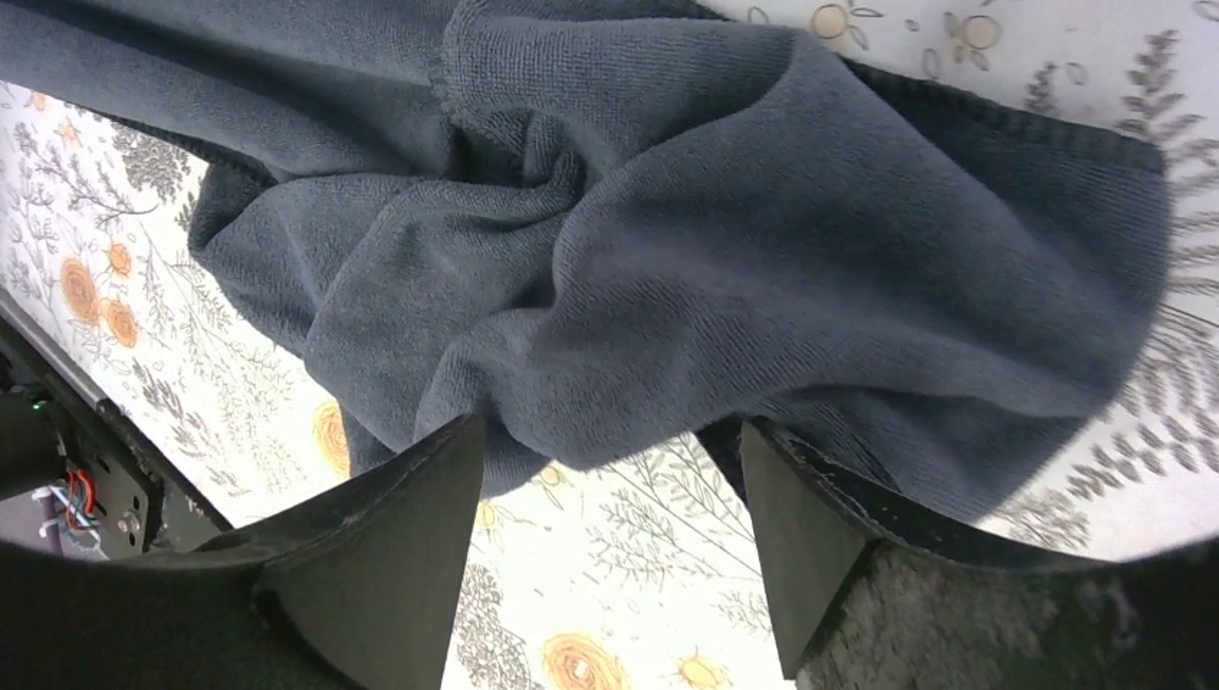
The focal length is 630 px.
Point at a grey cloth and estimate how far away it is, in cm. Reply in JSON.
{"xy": [603, 223], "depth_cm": 15.1}
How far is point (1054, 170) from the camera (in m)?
0.14
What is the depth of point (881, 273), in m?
0.15
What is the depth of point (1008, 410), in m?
0.15
